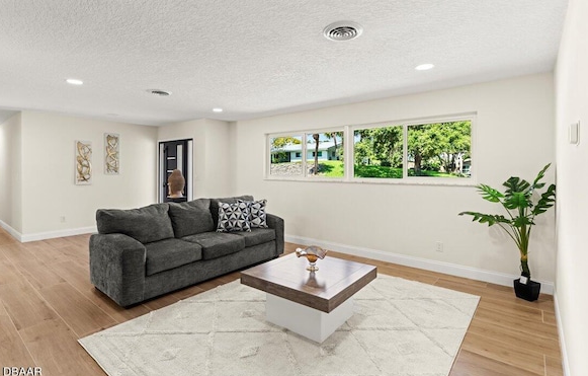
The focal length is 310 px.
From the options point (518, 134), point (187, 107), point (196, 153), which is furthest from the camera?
point (196, 153)

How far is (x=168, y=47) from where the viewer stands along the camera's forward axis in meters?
2.61

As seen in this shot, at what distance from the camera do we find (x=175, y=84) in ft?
12.2

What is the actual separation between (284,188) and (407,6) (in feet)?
13.0

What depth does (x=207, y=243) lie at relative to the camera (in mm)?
3512

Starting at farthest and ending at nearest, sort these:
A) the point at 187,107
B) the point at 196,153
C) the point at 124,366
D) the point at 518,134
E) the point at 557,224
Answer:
the point at 196,153
the point at 187,107
the point at 518,134
the point at 557,224
the point at 124,366

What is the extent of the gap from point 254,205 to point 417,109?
2.57 meters

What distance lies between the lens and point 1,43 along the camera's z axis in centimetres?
246

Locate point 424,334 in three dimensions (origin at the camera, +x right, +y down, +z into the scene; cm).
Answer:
(104, 117, 250)

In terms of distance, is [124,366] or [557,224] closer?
[124,366]

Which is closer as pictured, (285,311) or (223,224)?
(285,311)

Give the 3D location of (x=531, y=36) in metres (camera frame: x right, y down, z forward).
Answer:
(1.86, -1.18, 2.43)

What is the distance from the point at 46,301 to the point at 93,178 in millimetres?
4013

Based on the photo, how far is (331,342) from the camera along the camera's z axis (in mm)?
2368

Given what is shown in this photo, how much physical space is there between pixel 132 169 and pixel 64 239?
2.01m

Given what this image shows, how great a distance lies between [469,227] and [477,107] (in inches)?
56.5

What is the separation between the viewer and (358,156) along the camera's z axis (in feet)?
15.8

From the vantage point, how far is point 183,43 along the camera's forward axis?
8.30 ft

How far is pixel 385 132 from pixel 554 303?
2.71 m

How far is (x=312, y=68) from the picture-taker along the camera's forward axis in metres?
3.16

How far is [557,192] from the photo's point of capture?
2.87 metres

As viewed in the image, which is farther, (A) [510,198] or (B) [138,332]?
(A) [510,198]

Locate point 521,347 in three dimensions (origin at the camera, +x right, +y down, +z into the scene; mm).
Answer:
(1697, 1185, 2363)
